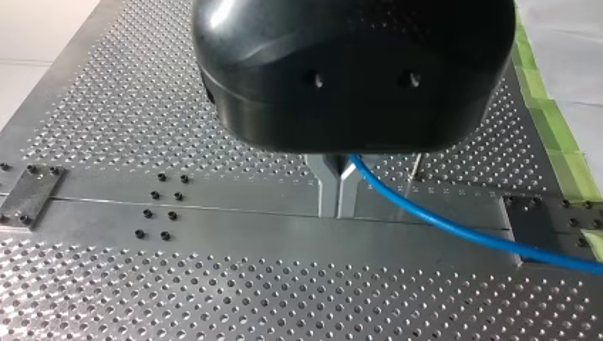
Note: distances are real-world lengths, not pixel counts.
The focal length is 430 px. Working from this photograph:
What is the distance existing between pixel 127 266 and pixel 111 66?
40.3 cm

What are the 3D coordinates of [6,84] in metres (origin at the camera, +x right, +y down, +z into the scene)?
(-1.318, -0.437, 1.897)

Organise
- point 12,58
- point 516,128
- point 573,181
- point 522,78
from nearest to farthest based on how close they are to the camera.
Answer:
1. point 573,181
2. point 516,128
3. point 522,78
4. point 12,58

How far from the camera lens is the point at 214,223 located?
52.9cm

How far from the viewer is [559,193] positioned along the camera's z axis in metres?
0.573

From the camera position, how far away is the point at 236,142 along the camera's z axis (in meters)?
0.623

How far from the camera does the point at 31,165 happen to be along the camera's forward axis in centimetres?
57.4

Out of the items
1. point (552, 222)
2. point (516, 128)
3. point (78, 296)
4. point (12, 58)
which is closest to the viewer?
point (78, 296)

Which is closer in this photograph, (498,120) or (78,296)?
(78,296)

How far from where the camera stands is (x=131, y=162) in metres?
0.592

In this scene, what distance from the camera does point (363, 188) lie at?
1.878 feet

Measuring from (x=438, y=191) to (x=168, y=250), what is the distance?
0.349 m

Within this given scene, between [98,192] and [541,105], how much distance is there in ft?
2.194

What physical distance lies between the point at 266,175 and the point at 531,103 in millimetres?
446

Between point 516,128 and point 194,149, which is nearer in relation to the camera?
point 194,149

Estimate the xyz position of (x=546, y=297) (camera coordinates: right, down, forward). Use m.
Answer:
(0.263, 0.125, 0.475)

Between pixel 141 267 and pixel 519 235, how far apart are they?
44.7cm

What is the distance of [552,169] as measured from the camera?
60.1 centimetres

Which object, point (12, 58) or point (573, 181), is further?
point (12, 58)

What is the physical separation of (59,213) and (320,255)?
0.325 m

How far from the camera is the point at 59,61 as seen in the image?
738mm

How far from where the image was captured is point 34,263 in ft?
1.603

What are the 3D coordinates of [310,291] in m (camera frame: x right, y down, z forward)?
(0.005, 0.118, 0.473)
